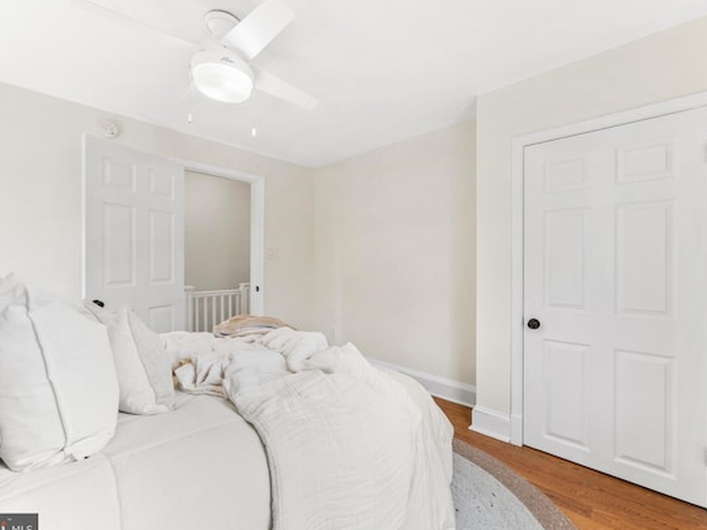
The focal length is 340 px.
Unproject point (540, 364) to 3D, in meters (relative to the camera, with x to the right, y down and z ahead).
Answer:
(1.23, 0.65, 2.16)

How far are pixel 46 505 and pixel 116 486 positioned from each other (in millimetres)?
126

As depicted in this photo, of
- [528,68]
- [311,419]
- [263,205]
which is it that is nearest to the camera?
[311,419]

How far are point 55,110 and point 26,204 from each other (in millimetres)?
740

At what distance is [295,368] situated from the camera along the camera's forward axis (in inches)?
58.4

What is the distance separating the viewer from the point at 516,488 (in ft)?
5.85

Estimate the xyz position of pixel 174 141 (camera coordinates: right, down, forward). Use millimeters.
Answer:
(-1648, -1144, 3198)

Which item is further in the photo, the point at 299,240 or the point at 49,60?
the point at 299,240

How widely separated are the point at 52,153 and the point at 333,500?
312cm

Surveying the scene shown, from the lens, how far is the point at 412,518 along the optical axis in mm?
1234

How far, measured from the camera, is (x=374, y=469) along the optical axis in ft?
3.69

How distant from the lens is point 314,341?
1.71 meters

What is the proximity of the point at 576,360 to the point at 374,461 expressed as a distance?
5.18ft

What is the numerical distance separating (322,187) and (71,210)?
2.45 metres

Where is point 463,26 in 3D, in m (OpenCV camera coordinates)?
(0.59, -1.27, 1.77)

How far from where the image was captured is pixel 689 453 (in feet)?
5.41

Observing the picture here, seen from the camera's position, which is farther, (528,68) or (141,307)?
(141,307)

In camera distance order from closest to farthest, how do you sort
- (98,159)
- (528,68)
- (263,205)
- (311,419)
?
(311,419) < (528,68) < (98,159) < (263,205)

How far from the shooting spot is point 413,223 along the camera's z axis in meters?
3.35

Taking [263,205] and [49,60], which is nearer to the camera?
[49,60]

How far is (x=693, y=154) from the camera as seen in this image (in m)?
1.64

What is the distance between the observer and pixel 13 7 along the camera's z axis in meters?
1.74

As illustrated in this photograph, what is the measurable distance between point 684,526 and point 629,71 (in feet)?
7.62
